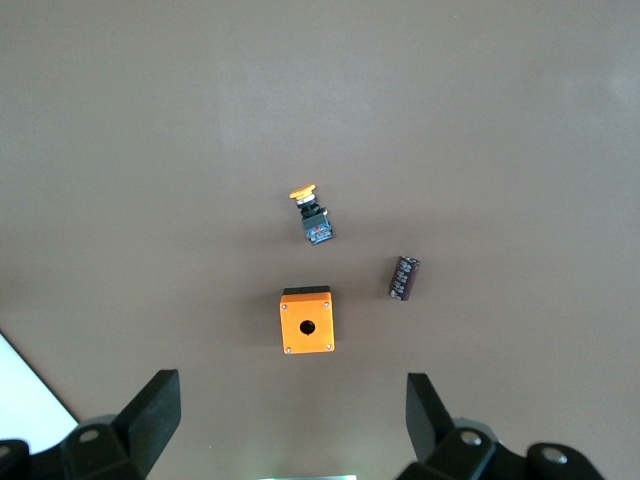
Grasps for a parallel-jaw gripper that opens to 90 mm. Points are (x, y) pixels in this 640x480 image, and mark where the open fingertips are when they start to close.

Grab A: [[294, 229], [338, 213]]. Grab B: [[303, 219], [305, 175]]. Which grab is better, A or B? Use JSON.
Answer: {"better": "A", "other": "finger_hits_object"}

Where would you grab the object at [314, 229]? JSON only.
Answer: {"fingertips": [[288, 228], [339, 200]]}

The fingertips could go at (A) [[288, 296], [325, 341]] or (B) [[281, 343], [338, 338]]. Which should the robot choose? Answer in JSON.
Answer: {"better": "B", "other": "finger_hits_object"}

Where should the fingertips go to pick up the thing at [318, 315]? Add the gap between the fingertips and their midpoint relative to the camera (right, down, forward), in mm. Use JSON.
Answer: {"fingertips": [[277, 320], [337, 316]], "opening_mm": 90, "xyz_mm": [-22, 113, 572]}

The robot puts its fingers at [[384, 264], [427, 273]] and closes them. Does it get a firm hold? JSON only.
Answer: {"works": true}

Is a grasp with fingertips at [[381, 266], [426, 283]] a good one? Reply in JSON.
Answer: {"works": true}

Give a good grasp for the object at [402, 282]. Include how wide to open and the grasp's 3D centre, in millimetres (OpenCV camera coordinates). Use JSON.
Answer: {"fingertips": [[388, 272], [418, 281]], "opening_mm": 48, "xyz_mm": [122, 53, 586]}

